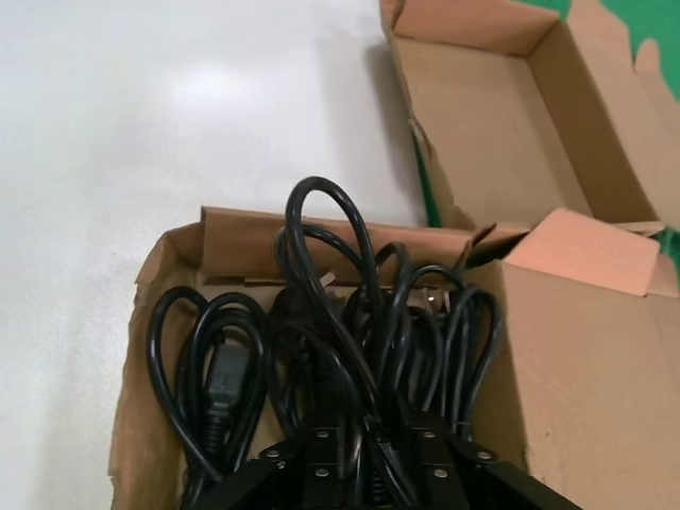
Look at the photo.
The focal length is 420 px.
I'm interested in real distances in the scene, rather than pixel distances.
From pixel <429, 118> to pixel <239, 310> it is 25 centimetres.
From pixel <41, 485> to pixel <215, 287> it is 13 centimetres.
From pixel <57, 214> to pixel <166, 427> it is 16 centimetres.
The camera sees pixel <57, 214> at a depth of 27 centimetres.
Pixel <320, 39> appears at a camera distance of 39 centimetres.
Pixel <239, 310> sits 24 centimetres from the camera.
